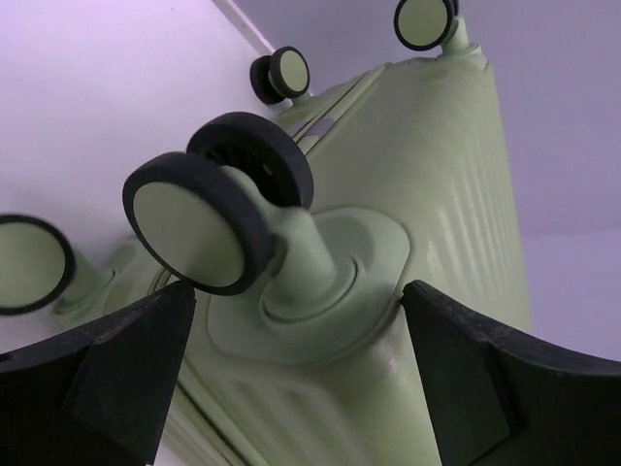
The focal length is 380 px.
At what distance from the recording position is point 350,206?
182 mm

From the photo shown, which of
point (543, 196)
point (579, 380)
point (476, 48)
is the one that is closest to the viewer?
point (579, 380)

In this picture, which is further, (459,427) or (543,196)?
(543,196)

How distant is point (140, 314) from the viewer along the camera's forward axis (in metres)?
0.097

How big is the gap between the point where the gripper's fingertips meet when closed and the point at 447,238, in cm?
9.0

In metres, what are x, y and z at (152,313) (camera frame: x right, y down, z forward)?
(-0.045, 0.020, 0.104)

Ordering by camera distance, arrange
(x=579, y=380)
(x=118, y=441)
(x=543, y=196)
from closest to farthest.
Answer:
(x=579, y=380) < (x=118, y=441) < (x=543, y=196)

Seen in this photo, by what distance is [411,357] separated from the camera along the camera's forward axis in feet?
0.435

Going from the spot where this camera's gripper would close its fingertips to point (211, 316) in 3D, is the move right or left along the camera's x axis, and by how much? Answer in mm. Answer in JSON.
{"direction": "left", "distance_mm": 37}

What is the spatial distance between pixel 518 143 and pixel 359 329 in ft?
1.879

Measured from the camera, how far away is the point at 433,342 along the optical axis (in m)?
0.106

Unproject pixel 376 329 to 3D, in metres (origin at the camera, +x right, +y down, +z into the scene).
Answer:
(0.024, 0.031, 0.127)

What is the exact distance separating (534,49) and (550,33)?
2.2 centimetres

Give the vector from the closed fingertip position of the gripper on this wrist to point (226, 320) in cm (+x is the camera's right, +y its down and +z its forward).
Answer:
(-2.9, 1.8, 0.6)

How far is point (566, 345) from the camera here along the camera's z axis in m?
0.770

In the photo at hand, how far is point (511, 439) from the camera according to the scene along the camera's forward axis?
0.064m

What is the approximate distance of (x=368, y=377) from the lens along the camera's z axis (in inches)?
4.79

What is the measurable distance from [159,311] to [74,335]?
2.7cm

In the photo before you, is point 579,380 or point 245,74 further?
point 245,74

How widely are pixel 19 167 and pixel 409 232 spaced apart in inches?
10.62

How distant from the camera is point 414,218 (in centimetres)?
17.2

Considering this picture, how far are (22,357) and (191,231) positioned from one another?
0.193ft

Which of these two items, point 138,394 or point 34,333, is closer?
point 138,394

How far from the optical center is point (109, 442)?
0.082 m

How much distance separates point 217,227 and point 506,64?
1.541ft

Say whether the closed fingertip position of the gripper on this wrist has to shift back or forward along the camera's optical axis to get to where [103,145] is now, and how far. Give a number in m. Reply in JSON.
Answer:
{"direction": "forward", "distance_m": 0.156}

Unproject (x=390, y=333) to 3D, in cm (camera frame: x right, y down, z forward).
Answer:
(2.9, 3.2, 12.8)
